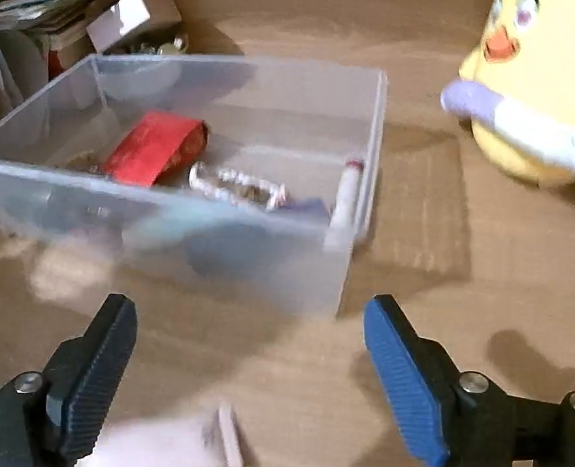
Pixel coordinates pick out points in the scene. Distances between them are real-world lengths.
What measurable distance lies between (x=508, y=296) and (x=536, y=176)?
9.8 cm

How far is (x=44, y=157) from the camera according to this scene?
274 millimetres

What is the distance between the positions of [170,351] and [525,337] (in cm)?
19.5

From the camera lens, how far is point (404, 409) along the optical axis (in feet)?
0.277

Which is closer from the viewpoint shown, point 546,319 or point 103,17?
point 546,319

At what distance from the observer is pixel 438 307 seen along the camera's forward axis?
0.702 feet

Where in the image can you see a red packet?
(153, 153)

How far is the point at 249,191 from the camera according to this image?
0.911ft

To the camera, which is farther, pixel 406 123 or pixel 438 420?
pixel 406 123

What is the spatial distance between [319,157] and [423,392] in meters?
0.251

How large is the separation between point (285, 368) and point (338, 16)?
0.322 metres

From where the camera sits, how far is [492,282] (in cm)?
22.3

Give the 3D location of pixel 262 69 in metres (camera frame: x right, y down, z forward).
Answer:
(-0.017, -0.119, 0.278)

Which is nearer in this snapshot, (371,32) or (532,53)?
(532,53)

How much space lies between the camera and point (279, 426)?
172mm

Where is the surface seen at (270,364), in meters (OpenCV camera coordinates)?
(-0.008, 0.066, 0.195)

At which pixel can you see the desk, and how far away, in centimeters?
(483, 302), 21.4 centimeters

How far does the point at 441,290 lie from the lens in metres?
0.222

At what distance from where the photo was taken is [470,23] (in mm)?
321

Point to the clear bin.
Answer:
[151,198]
